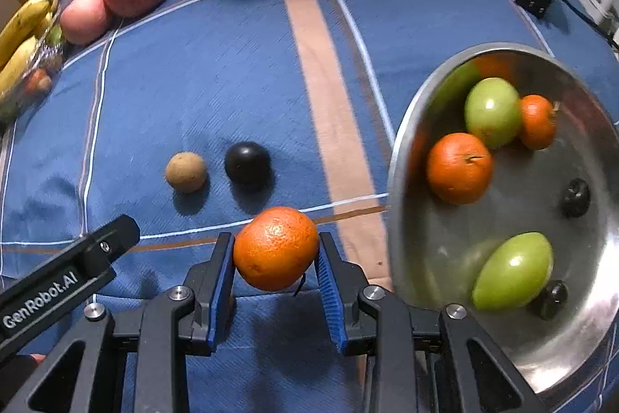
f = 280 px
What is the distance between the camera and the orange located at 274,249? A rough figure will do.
About 10 cm.
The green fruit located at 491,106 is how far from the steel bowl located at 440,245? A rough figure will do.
About 8 cm.
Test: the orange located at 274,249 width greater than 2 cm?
Yes.
